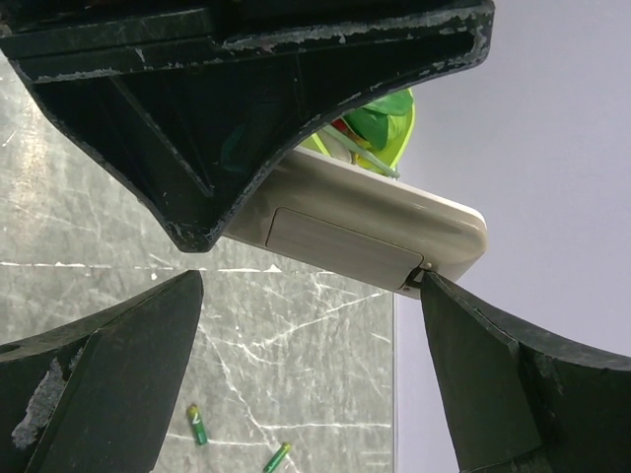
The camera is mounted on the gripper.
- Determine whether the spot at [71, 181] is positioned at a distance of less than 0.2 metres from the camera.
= no
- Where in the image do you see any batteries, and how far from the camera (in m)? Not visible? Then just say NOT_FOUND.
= [198, 425], 0.41 metres
